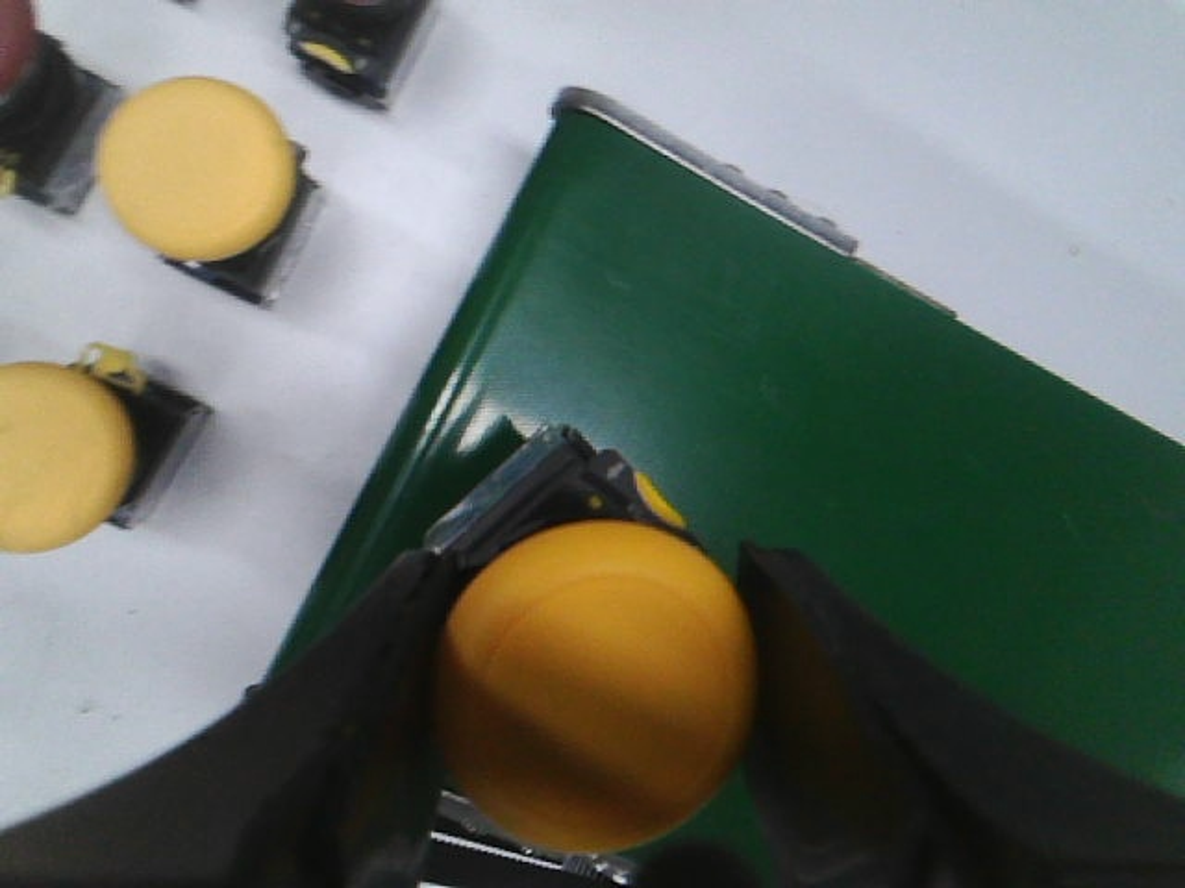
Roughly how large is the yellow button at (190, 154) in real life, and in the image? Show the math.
True span ~ 3.7 cm
Edges: (156, 86), (240, 253)
Apparent span = sqrt((240 - 156)**2 + (253 - 86)**2) = 187 px
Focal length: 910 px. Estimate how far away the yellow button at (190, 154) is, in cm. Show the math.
Depth = focal length * true span / apparent span = 910 * 3.7 / 187 = 18.0 cm
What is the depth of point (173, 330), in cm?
25.6
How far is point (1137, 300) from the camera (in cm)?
31.8
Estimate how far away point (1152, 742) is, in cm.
23.8
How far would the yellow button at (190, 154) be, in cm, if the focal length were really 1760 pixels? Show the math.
Depth = focal length * true span / apparent span = 1760 * 3.7 / 187 = 34.8 cm
